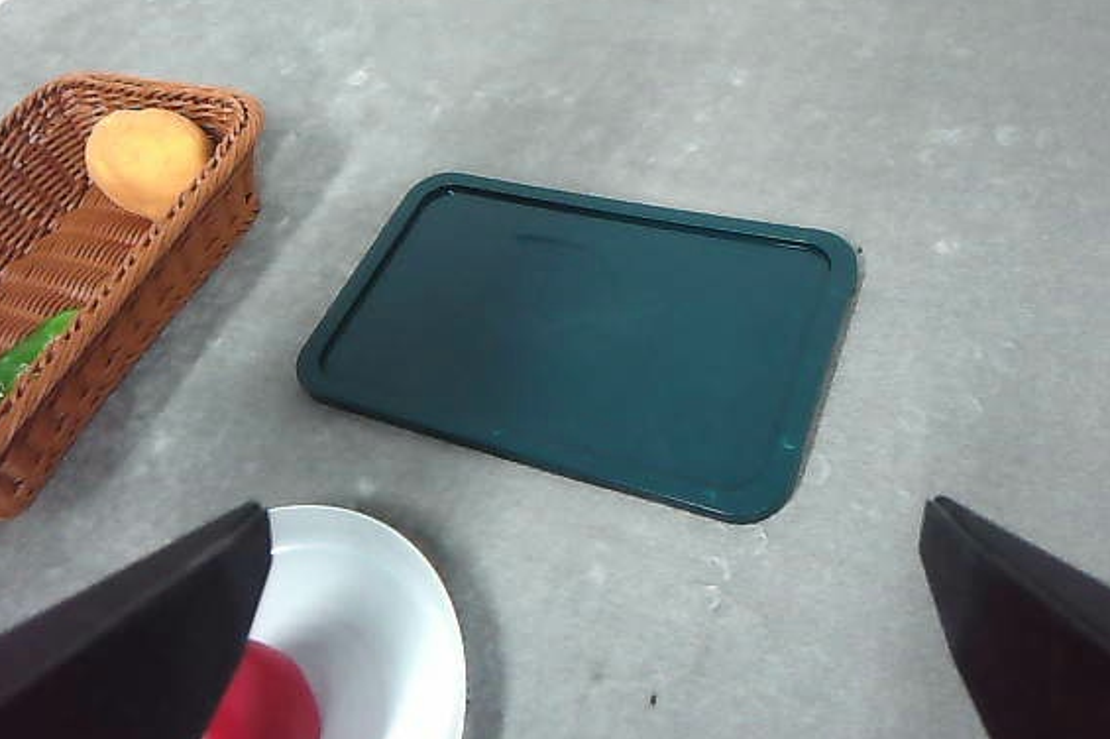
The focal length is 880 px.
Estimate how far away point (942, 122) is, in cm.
48.7
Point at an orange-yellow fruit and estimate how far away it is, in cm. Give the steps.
Position in the image: (144, 152)
Edges: (113, 199), (171, 112)
Apparent span = √((171 - 113)² + (199 - 112)²) = 105 px
Real span ≈ 6.0 cm
Depth = focal length × real span / apparent span = 880 × 6.0 / 105 = 50.3 cm
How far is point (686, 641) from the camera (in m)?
0.351
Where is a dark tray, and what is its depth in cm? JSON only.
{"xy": [639, 348], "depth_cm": 43.2}
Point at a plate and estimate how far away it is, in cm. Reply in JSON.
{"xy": [354, 604], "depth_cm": 38.2}
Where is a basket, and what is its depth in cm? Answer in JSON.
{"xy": [44, 244], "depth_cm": 57.3}
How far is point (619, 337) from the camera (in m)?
0.439
